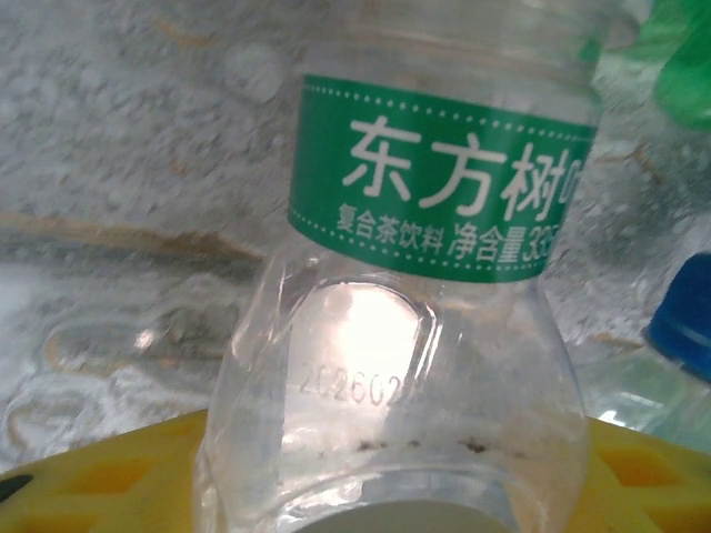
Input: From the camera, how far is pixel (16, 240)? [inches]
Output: Close to 3.4 in.
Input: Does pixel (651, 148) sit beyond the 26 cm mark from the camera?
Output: no
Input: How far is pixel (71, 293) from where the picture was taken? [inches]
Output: Around 3.7 in.
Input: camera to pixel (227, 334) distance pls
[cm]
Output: Close to 10.4 cm.
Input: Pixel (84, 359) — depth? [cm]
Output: 10.1 cm, roughly.
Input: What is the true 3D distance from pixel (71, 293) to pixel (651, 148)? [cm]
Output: About 13.8 cm apart.
